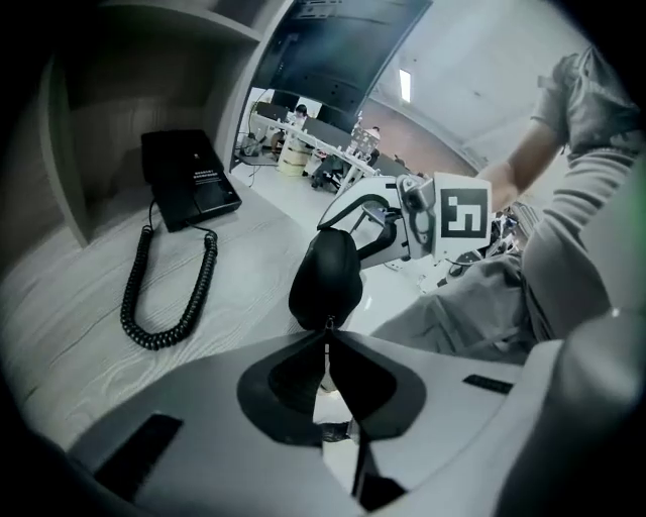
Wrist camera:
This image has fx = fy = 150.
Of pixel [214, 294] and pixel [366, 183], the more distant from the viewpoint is pixel [366, 183].
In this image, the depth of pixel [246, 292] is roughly 16.0 centimeters.
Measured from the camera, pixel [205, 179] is 18.6 centimeters away.
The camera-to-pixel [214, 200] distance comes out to 19.0 centimeters.
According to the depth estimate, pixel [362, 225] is 235.5 centimeters from the camera.
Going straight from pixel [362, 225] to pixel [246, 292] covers 236.3 centimeters.
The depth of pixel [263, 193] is 183.9 centimeters.
